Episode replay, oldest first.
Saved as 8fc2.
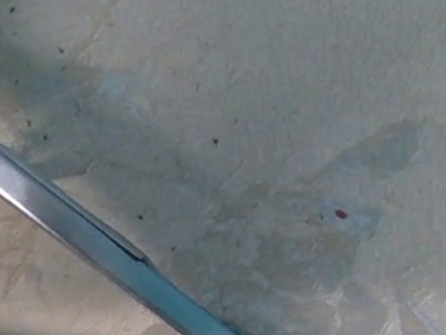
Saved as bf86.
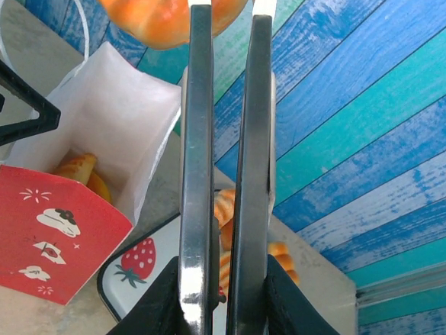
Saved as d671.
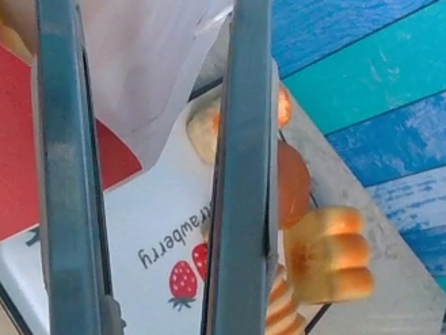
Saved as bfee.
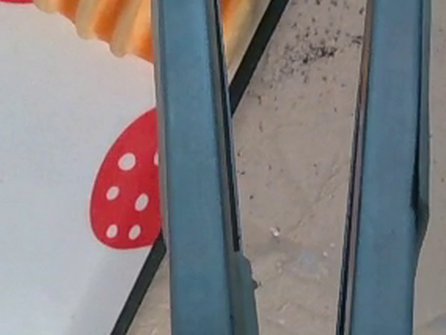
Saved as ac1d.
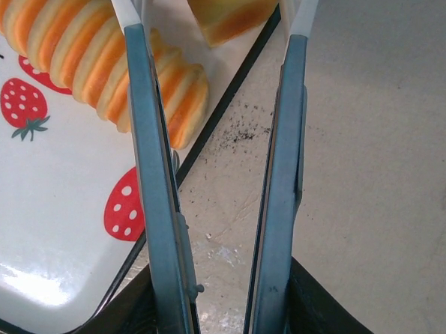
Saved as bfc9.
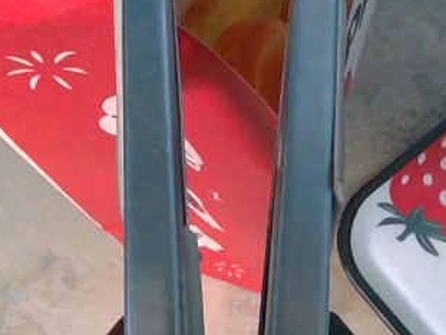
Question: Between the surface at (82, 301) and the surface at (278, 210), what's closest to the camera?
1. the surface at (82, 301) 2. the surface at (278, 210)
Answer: 2.

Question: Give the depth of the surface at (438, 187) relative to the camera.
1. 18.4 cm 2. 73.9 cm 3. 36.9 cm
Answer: 3.

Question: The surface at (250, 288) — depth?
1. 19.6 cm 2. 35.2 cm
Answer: 2.

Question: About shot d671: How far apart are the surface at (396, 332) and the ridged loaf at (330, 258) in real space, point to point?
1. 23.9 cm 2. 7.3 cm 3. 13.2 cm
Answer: 1.

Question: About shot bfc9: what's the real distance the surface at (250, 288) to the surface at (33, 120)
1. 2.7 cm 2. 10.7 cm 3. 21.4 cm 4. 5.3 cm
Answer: 3.

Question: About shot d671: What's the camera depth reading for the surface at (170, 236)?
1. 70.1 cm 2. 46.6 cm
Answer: 2.

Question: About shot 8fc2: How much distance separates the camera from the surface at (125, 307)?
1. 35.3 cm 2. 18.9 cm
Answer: 2.

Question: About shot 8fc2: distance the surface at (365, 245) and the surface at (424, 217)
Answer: 2.0 cm

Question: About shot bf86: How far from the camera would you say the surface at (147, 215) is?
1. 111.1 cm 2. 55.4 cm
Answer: 2.

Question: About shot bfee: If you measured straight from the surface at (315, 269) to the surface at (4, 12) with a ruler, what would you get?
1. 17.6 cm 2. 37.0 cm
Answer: 1.

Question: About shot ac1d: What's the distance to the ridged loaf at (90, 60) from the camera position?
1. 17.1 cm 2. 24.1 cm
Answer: 1.

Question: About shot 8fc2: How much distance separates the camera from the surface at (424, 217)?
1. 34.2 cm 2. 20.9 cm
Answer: 2.

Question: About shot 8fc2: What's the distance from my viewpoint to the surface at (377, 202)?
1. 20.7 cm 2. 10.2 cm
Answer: 1.

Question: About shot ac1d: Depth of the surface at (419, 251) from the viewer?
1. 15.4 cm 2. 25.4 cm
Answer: 2.

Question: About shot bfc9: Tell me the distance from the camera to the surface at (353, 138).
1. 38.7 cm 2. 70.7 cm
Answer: 1.

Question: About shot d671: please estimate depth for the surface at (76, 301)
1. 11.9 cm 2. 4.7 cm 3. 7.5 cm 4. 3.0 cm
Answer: 3.

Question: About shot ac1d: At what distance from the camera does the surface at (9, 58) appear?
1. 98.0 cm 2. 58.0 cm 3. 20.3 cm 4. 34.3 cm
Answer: 3.

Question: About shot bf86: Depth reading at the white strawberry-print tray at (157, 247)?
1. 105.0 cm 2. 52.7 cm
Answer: 2.

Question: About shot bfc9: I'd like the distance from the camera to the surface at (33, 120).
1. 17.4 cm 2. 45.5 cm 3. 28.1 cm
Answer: 1.

